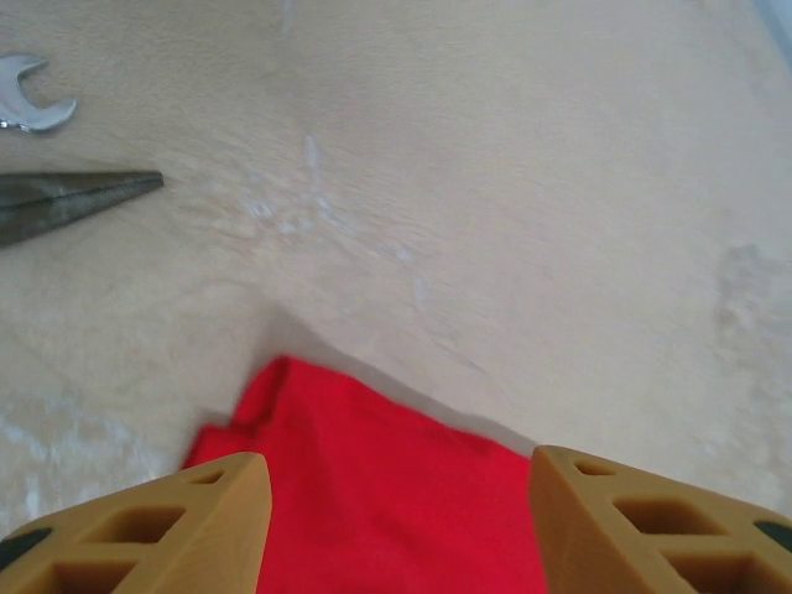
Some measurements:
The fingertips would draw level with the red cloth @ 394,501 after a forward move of 59 mm.
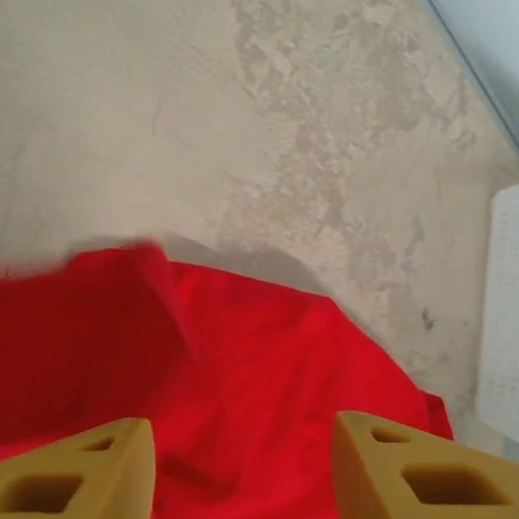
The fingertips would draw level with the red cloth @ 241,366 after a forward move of 142 mm.
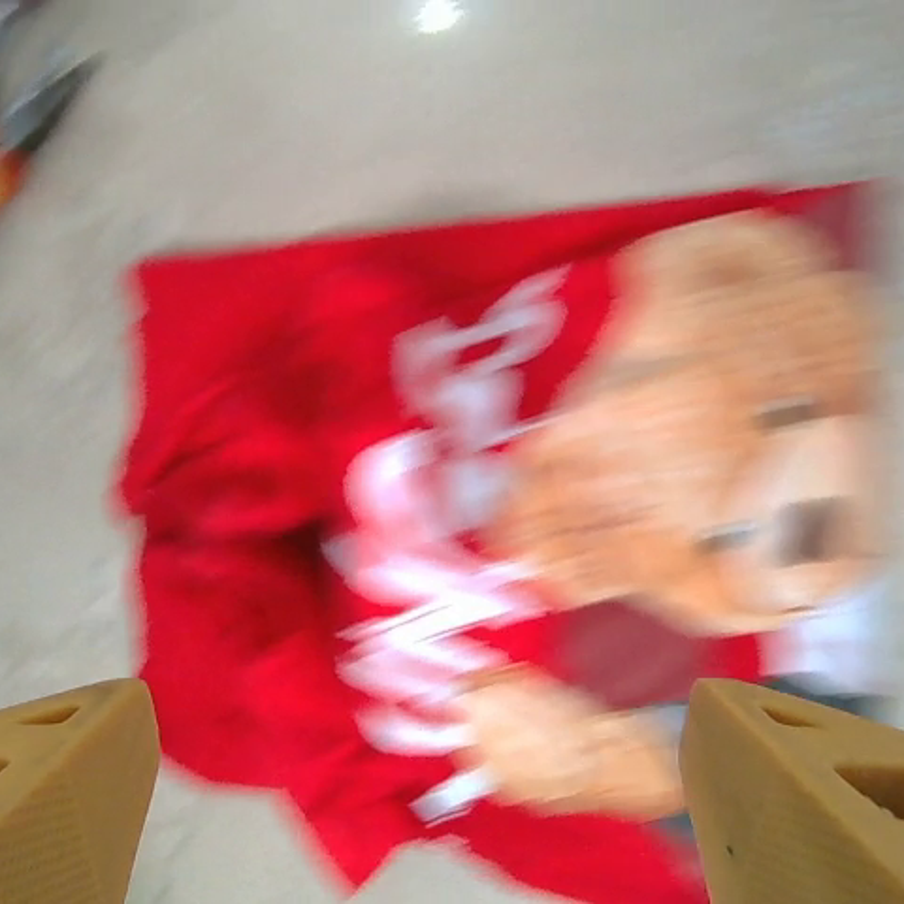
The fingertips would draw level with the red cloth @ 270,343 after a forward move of 234 mm.
